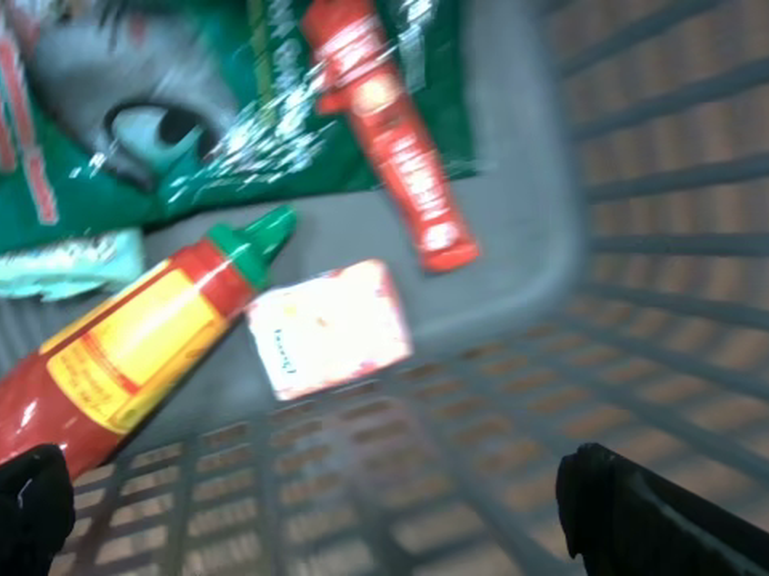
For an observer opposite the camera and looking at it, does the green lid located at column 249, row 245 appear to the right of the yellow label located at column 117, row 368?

No

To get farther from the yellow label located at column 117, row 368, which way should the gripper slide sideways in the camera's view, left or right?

Right

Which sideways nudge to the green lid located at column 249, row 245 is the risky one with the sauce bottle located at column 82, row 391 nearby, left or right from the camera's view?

Left

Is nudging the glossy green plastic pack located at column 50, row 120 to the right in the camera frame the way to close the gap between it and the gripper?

Yes

